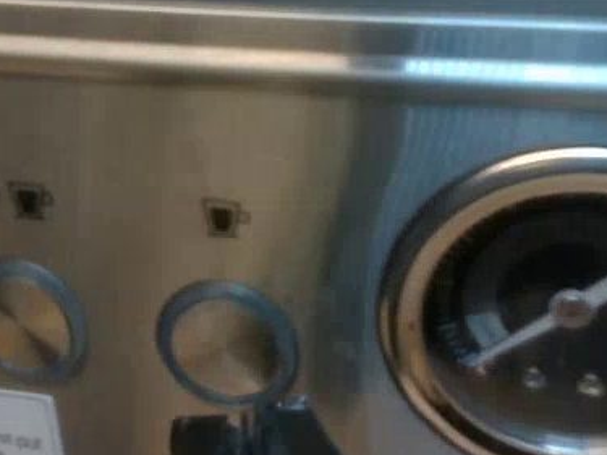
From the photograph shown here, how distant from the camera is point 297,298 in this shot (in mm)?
125

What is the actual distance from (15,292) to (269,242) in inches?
1.49

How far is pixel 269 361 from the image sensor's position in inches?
5.12

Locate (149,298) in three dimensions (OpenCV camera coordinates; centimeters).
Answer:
(-2.0, 0.9, 12.9)

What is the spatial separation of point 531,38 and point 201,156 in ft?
0.13

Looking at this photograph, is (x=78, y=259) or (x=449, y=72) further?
(x=78, y=259)

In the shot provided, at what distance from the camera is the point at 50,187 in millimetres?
125

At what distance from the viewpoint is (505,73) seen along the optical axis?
10.8 cm

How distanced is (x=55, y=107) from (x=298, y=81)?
0.03 metres

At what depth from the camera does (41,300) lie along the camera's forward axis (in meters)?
0.13

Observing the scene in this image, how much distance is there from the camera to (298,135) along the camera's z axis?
4.54 inches

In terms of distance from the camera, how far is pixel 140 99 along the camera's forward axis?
0.12 meters

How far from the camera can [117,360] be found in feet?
0.44

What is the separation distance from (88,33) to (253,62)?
20 millimetres

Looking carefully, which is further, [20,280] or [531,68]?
[20,280]

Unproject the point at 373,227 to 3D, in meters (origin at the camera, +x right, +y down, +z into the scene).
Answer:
(0.008, 0.000, 0.119)

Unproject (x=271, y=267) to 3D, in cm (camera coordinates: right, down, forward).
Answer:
(-0.4, 0.5, 12.4)

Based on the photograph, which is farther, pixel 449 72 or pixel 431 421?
pixel 431 421

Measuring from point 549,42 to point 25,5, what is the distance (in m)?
0.06

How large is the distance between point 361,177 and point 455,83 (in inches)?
0.60

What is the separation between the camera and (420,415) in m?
0.13
